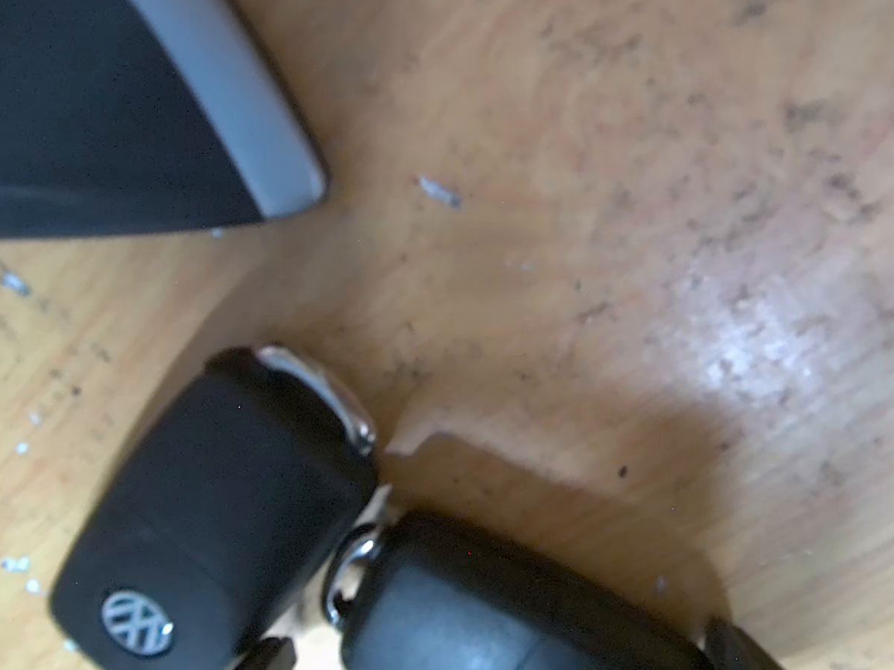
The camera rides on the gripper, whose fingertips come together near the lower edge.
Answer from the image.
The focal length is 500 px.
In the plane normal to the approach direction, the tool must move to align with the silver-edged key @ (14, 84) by 5.5 cm to the left and 9.0 cm up.
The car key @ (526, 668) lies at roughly 7.8 cm from the camera.
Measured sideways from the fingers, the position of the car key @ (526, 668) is 0.6 cm to the right.
